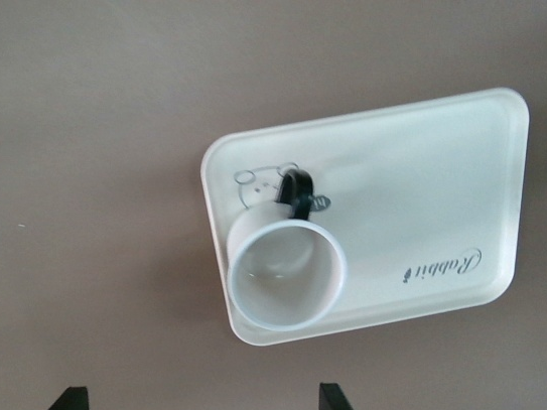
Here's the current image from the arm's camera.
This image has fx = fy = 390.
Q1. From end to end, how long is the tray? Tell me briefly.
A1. 31.5 cm or so.

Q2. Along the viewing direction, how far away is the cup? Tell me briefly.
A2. Somewhere near 39.6 cm.

